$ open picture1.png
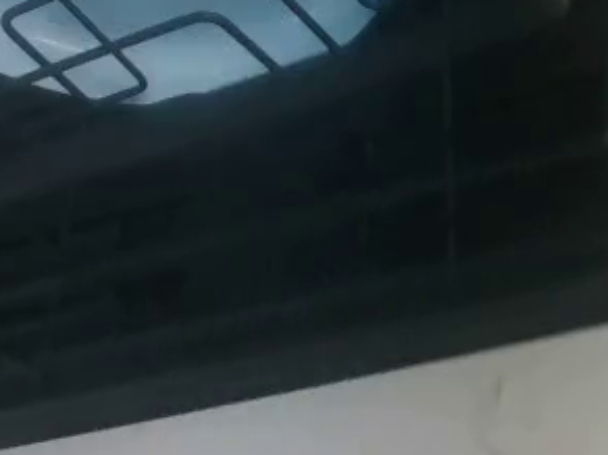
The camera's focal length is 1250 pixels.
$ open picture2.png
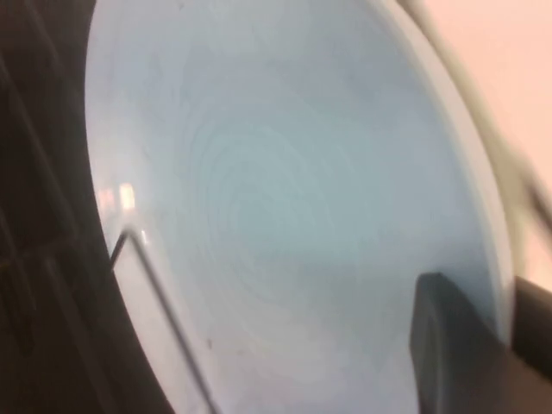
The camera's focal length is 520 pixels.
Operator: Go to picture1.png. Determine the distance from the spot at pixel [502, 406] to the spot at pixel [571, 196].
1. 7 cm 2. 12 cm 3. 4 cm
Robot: 1.
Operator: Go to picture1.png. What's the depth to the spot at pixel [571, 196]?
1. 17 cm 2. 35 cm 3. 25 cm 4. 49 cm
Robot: 2.
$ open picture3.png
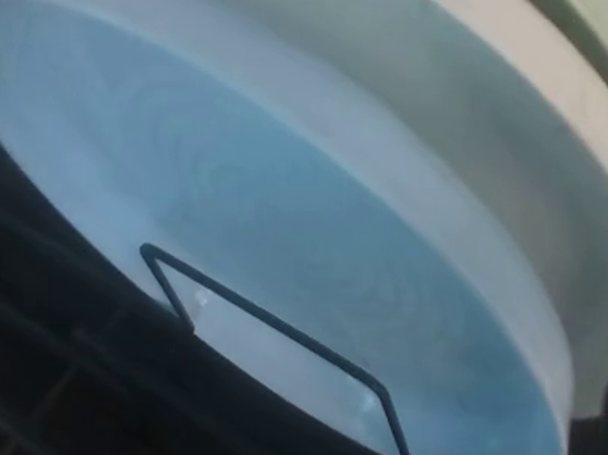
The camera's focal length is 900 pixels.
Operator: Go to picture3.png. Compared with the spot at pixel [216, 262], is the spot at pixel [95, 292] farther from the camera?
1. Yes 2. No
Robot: 1.
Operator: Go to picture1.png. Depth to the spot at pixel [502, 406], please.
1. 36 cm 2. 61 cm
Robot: 1.
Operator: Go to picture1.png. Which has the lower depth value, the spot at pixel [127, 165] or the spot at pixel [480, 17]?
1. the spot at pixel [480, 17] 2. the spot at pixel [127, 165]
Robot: 1.
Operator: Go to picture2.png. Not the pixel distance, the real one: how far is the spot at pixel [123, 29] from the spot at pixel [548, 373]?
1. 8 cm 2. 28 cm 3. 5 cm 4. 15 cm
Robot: 4.
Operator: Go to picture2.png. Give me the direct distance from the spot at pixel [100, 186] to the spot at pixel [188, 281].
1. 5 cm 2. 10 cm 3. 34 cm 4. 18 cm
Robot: 1.
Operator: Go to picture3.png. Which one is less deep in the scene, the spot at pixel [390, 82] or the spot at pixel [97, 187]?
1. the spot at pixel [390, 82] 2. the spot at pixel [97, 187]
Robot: 1.
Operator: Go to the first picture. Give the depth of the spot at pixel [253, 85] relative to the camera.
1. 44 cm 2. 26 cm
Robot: 1.
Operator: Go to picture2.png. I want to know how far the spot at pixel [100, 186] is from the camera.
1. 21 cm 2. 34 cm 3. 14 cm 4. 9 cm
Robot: 1.
